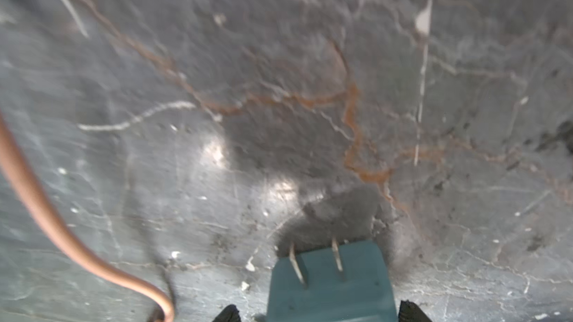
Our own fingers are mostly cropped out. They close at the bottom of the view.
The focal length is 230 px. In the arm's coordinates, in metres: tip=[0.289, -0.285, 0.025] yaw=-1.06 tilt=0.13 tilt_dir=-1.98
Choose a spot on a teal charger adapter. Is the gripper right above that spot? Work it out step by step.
Teal charger adapter: at (331, 319)
Where the gripper would land: (318, 291)
Gap right in the picture: about 0.003 m
Gap up in the picture: about 0.025 m (as if seen from straight overhead; perspective puts the point's pixel below the landing spot)
Picture right, in the arm's axes = (cos(yaw), sin(yaw)) = (cos(-1.06), sin(-1.06)) = (0.489, -0.872)
Picture up, in the arm's axes = (-sin(yaw), cos(yaw)) = (0.872, 0.489)
Move = gap right * picture right + gap up * picture up = 0.003 * (0.489, -0.872) + 0.025 * (0.872, 0.489) = (0.023, 0.010) m
Goal = tip + move = (0.289, -0.285) + (0.023, 0.010) = (0.312, -0.275) m
Length of the move = sqrt(0.023^2 + 0.010^2) = 0.025 m
Lined up (within 0.02 m)? 0.025 >= 0.02, so no
